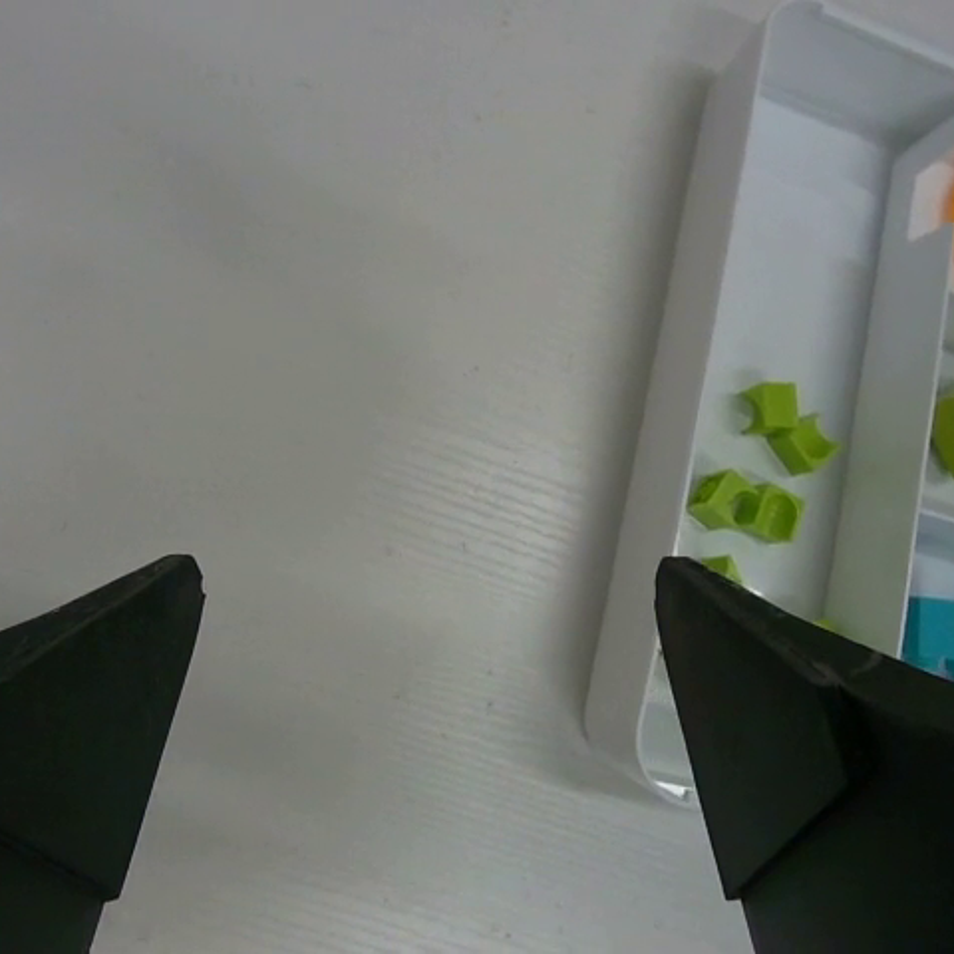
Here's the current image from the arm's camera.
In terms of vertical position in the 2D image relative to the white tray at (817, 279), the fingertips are further down.
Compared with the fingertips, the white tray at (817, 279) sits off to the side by 6 in to the right.
